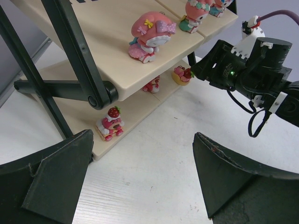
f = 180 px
Query: How far must the fingertips go to be at the strawberry-topped bear at (111, 124)? Tell me briefly.
Result: 21.2 cm.
